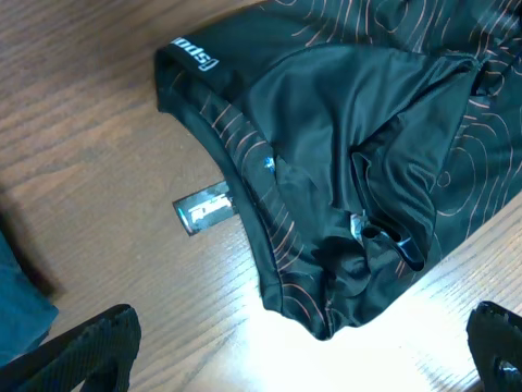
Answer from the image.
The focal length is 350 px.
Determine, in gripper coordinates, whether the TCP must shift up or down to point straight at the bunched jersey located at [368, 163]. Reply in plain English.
To aim directly at the bunched jersey located at [368, 163], the end effector must shift, in its own frame, down.
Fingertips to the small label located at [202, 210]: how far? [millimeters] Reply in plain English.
Right now, the small label located at [202, 210] is 213 millimeters from the gripper tips.
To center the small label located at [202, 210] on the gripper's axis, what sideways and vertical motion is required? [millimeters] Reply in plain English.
The sideways and vertical offset from the gripper's axis to the small label located at [202, 210] is 83 millimeters left and 65 millimeters down.
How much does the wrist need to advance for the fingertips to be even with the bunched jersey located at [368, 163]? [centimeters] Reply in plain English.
The gripper's remaining advance to be level with the bunched jersey located at [368, 163] is 21.4 centimeters.
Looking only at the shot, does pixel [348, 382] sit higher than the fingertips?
No.
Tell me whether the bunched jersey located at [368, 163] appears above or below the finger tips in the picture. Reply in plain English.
The bunched jersey located at [368, 163] appears above the finger tips in the picture.
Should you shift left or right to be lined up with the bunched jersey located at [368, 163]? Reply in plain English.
Aligning the TCP with the bunched jersey located at [368, 163] requires a shift to the right.
